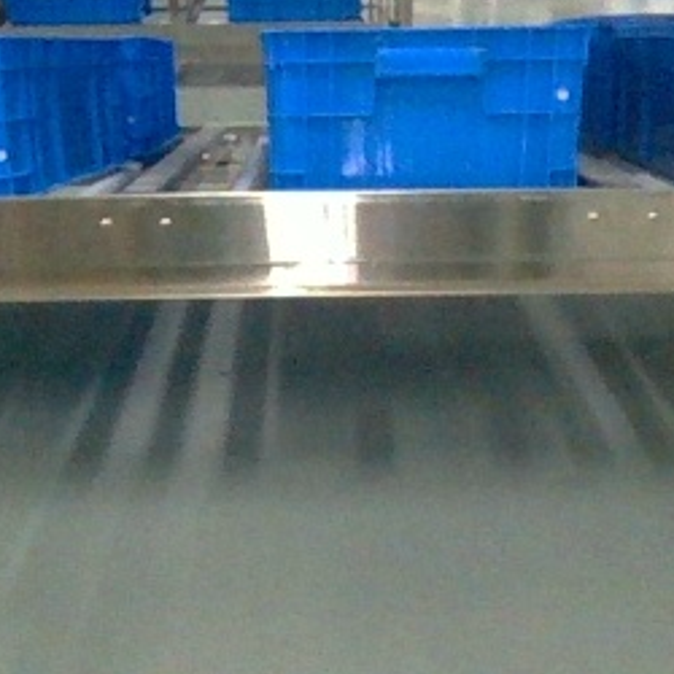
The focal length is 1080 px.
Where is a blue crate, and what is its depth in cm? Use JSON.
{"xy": [373, 109], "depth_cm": 103.5}
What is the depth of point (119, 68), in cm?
140.3
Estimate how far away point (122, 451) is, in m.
1.362
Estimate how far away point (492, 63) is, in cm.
102.0
